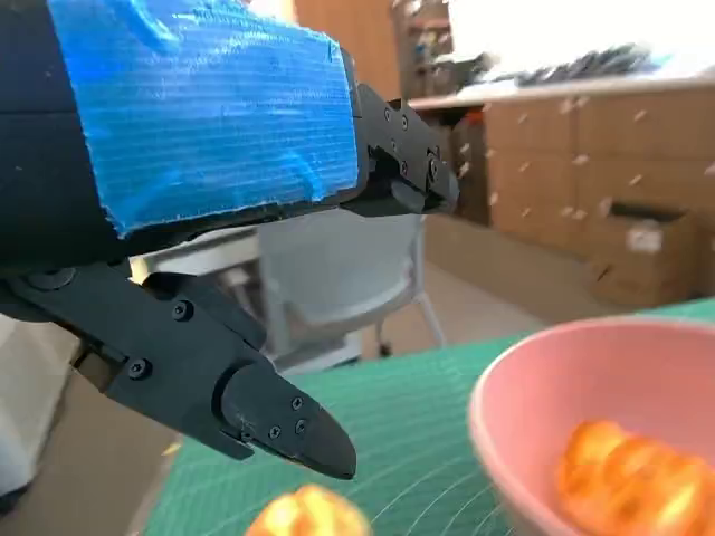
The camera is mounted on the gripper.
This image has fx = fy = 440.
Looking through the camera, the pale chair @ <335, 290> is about 43.2 inches away.
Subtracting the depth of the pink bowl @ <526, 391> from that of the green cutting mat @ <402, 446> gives 2.8 inches.
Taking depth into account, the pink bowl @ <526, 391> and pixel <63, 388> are 83.8 inches apart.
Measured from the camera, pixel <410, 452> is 13.3 inches away.
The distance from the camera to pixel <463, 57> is 107.7 inches.
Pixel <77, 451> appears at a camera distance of 59.6 inches.
